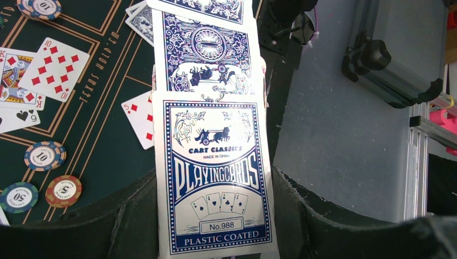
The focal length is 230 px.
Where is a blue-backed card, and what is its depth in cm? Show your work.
Location: (208, 65)
Edges: (155, 49), (261, 72)
Span in pixels = sqrt((261 - 155)^2 + (72 - 49)^2) = 108 px
Real span: about 6.2 cm
Depth = focal length * real span / span in pixels = 230 * 6.2 / 108 = 13.2 cm
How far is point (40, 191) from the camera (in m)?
0.321
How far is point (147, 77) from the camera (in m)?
0.403
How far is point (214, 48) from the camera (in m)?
0.134
